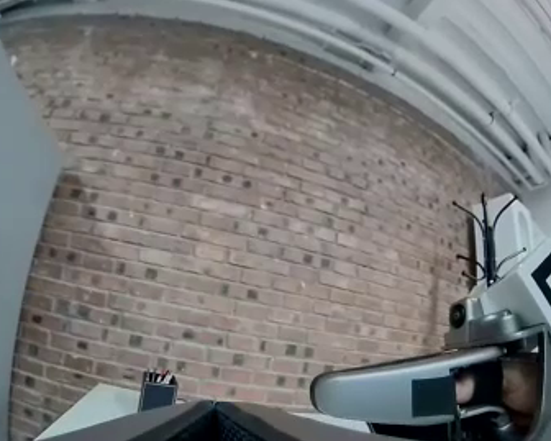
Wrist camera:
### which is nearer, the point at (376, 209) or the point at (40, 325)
The point at (40, 325)

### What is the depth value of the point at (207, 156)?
961 mm

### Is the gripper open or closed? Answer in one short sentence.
I can't tell for sure, because the tips of the gripper are only partly visible at the bottom edge of the photo.

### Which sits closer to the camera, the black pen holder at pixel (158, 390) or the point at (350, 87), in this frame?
The black pen holder at pixel (158, 390)

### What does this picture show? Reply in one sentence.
It shows a wide view of a brick wall with white pipes along the ceiling, a black holder of pens on a white surface below, and a black coat rack and some grey and white equipment on the right.

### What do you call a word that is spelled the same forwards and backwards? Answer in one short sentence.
It is called a palindrome.

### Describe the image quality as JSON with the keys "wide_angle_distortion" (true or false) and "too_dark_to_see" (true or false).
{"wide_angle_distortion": true, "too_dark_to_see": false}

